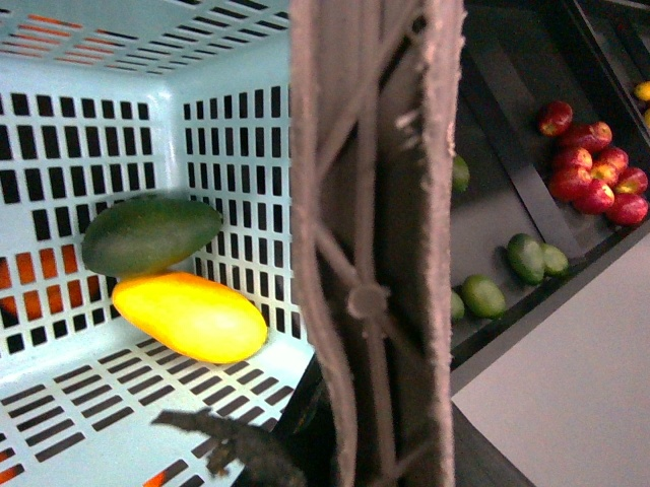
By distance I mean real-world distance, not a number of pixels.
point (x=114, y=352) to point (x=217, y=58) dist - 224 millimeters.
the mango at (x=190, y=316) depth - 278 millimeters.
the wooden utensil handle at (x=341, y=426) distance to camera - Not visible.
